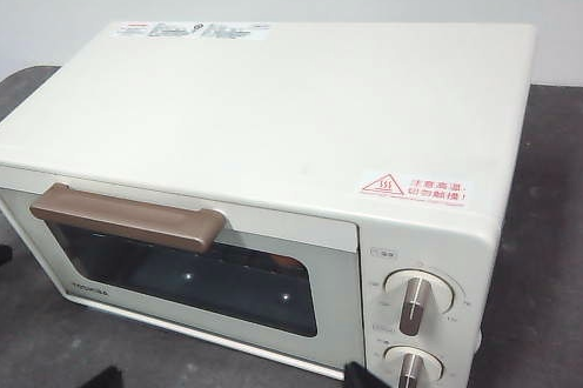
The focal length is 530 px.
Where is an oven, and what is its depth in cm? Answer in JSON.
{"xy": [256, 174], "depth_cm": 30.7}
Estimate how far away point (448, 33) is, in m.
0.368
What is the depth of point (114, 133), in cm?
37.0
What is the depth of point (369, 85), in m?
0.346
